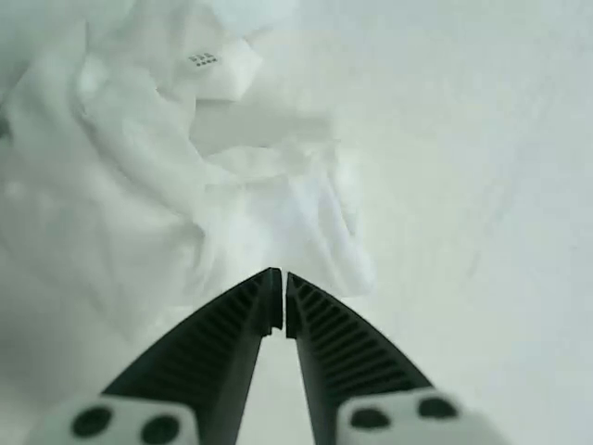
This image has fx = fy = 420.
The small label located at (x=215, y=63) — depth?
189 millimeters
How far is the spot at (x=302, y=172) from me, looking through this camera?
200 millimeters
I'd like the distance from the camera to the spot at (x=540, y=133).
203 millimeters
